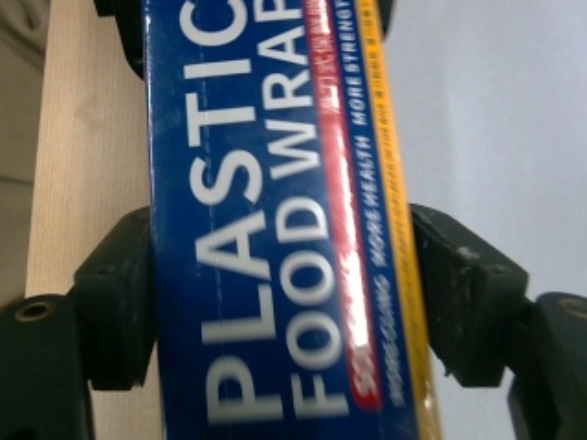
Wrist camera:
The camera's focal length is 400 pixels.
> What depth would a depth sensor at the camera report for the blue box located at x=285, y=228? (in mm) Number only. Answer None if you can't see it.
82
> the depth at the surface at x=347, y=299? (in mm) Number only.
83
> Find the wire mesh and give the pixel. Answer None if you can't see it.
None
